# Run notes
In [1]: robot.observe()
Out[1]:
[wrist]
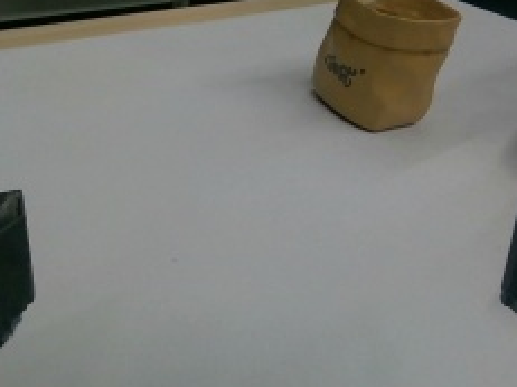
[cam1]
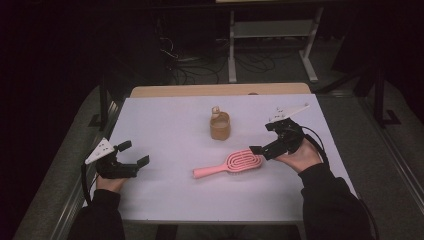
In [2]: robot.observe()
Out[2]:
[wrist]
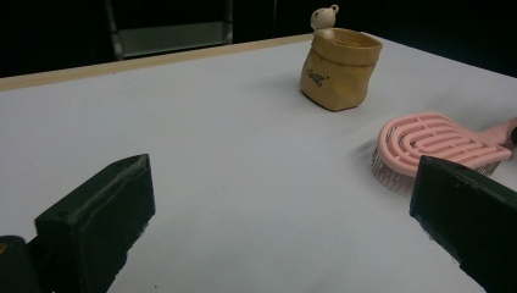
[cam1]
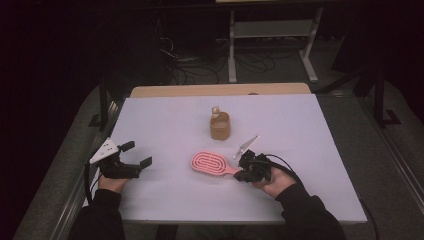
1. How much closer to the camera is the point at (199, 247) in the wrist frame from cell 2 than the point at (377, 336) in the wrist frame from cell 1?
0.033 metres
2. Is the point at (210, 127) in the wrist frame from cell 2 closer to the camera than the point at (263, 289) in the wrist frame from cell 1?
nope
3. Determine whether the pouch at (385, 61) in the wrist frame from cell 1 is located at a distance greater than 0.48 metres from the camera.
nope
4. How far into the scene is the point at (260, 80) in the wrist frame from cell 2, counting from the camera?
approximately 0.374 metres
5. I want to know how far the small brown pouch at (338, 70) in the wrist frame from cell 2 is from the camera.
approximately 0.290 metres
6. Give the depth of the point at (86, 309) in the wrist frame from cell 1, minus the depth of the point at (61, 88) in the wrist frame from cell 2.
-0.119 metres
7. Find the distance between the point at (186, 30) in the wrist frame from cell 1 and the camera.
approximately 0.438 metres
